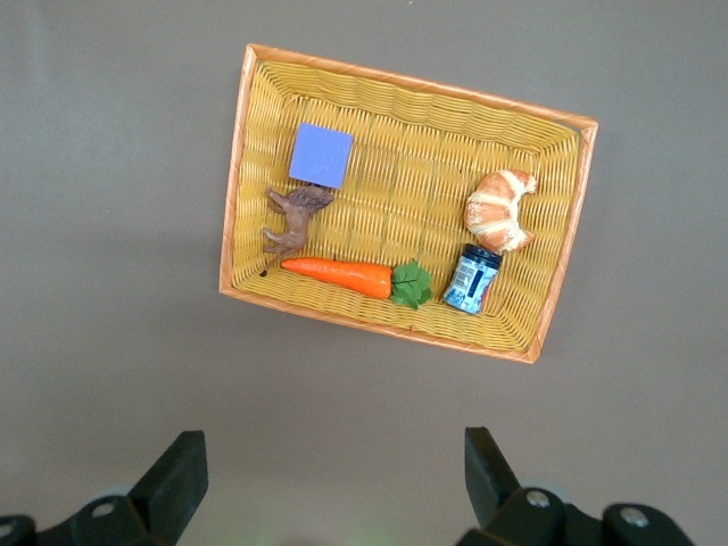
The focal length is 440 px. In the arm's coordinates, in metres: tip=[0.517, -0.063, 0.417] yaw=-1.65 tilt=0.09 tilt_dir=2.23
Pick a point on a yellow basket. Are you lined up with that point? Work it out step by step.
Yellow basket: pixel (428, 137)
Where the gripper would land: (375, 268)
Offset right in the image ≈ 0.066 m
Offset up in the image ≈ 0.159 m
Image right, in the arm's axes = (cos(yaw), sin(yaw)) = (cos(-1.65), sin(-1.65)) = (-0.079, -0.997)
Image up, in the arm's axes = (-sin(yaw), cos(yaw)) = (0.997, -0.079)
Move = offset right × image right + offset up × image up = 0.066 × (-0.079, -0.997) + 0.159 × (0.997, -0.079) = (0.153, -0.078) m
New position = tip + move = (0.517, -0.063) + (0.153, -0.078) = (0.670, -0.141) m
Distance to move = √(0.153² + (-0.078)²) = 0.172 m
Lined up (within 0.02 m)? 0.172 ≥ 0.02, so no
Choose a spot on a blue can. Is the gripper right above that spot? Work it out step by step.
Blue can: pixel (479, 264)
Where the gripper would land: (375, 268)
Offset right in the image ≈ 0.124 m
Offset up in the image ≈ 0.008 m
Image right, in the arm's axes = (cos(yaw), sin(yaw)) = (cos(-1.65), sin(-1.65)) = (-0.079, -0.997)
Image up, in the arm's axes = (-sin(yaw), cos(yaw)) = (0.997, -0.079)
Move = offset right × image right + offset up × image up = 0.124 × (-0.079, -0.997) + 0.008 × (0.997, -0.079) = (-0.002, -0.124) m
New position = tip + move = (0.517, -0.063) + (-0.002, -0.124) = (0.515, -0.187) m
Distance to move = √((-0.002)² + (-0.124)²) = 0.124 m
Lined up (within 0.02 m)? 0.124 ≥ 0.02, so no
